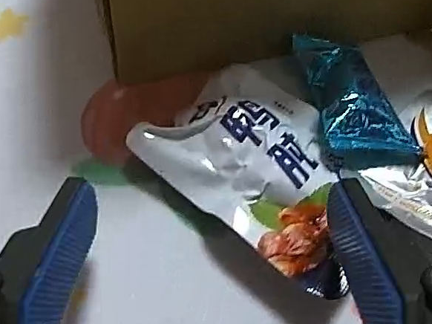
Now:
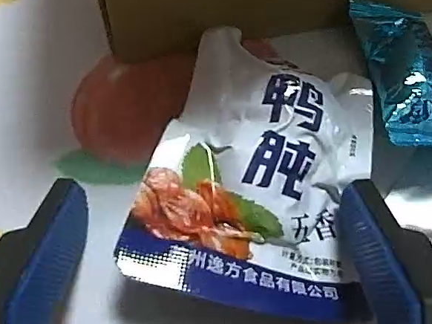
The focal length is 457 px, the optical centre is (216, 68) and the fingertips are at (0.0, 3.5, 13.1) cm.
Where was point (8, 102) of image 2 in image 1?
[22, 121]
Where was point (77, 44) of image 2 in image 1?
[82, 71]
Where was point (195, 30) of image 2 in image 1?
[188, 58]
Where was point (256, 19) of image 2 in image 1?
[236, 48]
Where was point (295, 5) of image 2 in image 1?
[264, 35]
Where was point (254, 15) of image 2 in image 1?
[233, 44]
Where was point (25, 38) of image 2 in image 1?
[33, 66]
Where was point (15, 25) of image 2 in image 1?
[23, 55]
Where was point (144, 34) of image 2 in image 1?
[145, 62]
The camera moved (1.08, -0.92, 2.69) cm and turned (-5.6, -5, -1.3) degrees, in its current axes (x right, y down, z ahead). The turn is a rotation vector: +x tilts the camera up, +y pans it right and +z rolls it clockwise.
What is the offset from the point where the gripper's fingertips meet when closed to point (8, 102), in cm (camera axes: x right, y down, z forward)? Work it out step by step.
Same point in image 1: (22, 121)
Lens distortion: large, but it mostly cancels out here
With the camera's turn undone = (22, 121) rotated by (5.6, 5, 1.3) degrees = (68, 71)
Parallax in x = 68 - 8 = 60 px
Pixels from centre = 68 - 216 = -148 px
Depth = (focal length × move right - pixels from centre × move ahead) / parallax = (457 × 1.08 - (-148) × 2.69) / 60 = (493.56 - (-398.12)) / 60 = 891.68 / 60 = 14.9 cm
Right of the camera ≈ -7.3 cm
Down from the camera ≈ 1.2 cm
Offset = (right, down, depth) - fingertips = (-7.3, 1.2, 14.9) - (0.0, 3.5, 13.1) = (-7.3, -2.3, 1.8) cm
Between the fingers? no
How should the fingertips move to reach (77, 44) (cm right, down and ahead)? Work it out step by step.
Same point in image 1: (82, 71)
Lens distortion: small
With the camera's turn undone = (82, 71) rotated by (5.6, 5, 1.3) degrees = (124, 24)
Parallax in x = 124 - 77 = 47 px
Pixels from centre = 124 - 216 = -92 px
Depth = (focal length × move right - pixels from centre × move ahead) / parallax = (457 × 1.08 - (-92) × 2.69) / 47 = (493.56 - (-247.48)) / 47 = 741.04 / 47 = 15.8 cm
Right of the camera ≈ -5.0 cm
Down from the camera ≈ -0.9 cm
Offset = (right, down, depth) - fingertips = (-5.0, -0.9, 15.8) - (0.0, 3.5, 13.1) = (-5.0, -4.4, 2.7) cm
Between the fingers? no
